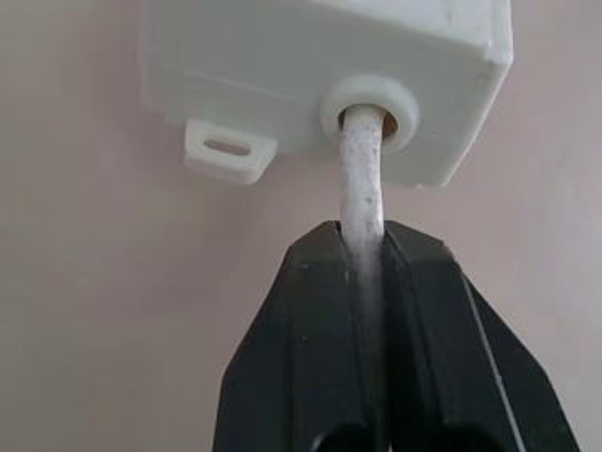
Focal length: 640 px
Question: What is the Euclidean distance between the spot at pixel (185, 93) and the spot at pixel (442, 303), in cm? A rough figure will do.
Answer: Roughly 6 cm

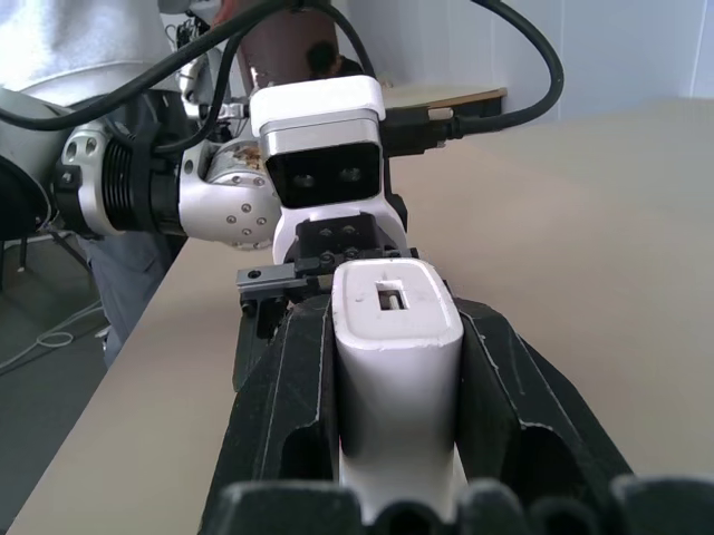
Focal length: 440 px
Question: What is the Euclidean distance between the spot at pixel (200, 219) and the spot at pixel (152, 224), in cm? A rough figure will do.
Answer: Roughly 3 cm

